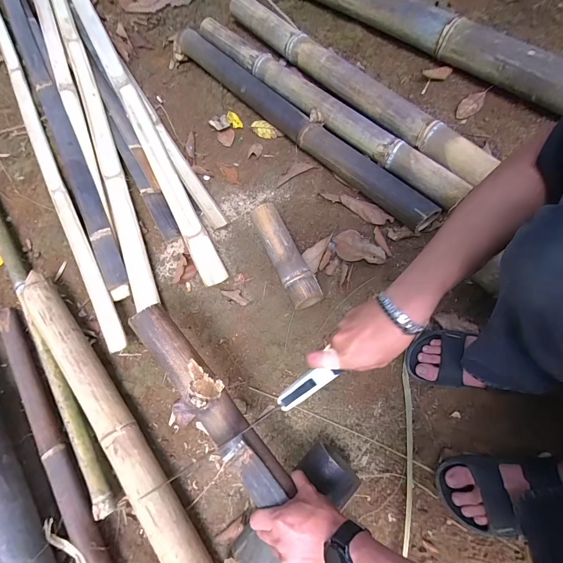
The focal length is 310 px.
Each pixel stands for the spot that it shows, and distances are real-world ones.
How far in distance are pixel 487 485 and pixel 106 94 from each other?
1.267 m

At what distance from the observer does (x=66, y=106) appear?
0.875m

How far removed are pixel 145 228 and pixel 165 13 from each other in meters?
0.864

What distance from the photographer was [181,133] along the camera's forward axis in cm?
90.4

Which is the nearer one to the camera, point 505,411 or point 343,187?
point 505,411

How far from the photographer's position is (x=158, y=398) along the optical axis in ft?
2.149

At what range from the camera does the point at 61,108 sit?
0.870 metres

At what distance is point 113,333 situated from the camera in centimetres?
65.0

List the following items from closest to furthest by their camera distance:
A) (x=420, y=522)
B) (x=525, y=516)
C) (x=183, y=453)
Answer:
1. (x=525, y=516)
2. (x=420, y=522)
3. (x=183, y=453)

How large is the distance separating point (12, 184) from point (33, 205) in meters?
0.097

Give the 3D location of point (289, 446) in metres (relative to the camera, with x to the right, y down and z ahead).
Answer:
(0.015, 0.312, 0.591)

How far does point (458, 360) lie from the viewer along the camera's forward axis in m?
0.565

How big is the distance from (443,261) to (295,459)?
45.6cm

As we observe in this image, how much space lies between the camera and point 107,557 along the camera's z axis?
538 mm

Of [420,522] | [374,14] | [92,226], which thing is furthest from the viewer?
[374,14]

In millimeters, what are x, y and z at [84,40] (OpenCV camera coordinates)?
(-630, -771, 1000)

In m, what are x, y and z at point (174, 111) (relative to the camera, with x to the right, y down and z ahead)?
(-0.319, -0.505, 0.931)

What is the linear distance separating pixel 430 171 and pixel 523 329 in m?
0.471

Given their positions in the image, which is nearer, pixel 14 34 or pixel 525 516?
pixel 525 516

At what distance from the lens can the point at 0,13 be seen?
3.554ft

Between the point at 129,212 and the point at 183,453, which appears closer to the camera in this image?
the point at 183,453

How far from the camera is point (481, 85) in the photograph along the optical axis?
756mm

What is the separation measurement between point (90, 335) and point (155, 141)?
532 millimetres
